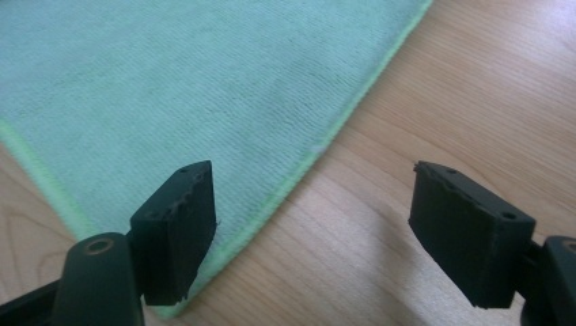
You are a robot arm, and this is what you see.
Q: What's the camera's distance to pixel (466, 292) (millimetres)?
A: Approx. 71 mm.
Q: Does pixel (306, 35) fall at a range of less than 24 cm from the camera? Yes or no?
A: Yes.
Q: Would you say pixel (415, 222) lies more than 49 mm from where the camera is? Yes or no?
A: Yes.
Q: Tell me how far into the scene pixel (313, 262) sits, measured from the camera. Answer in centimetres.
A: Approx. 11.2 cm.
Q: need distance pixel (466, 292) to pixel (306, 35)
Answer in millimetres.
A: Approx. 143 mm.
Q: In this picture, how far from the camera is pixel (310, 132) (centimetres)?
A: Approx. 13.7 cm.
